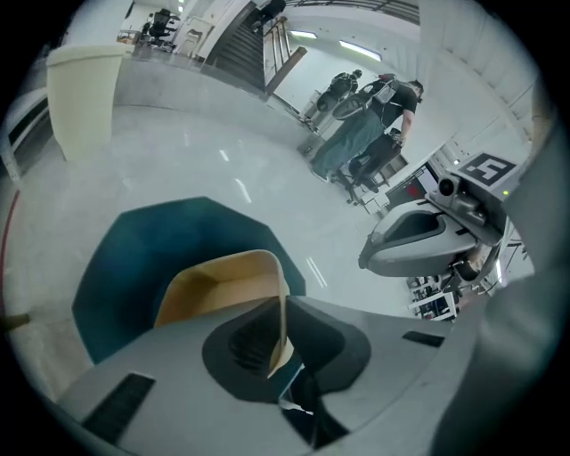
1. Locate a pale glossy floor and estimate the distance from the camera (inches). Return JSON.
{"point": [267, 161], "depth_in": 38}
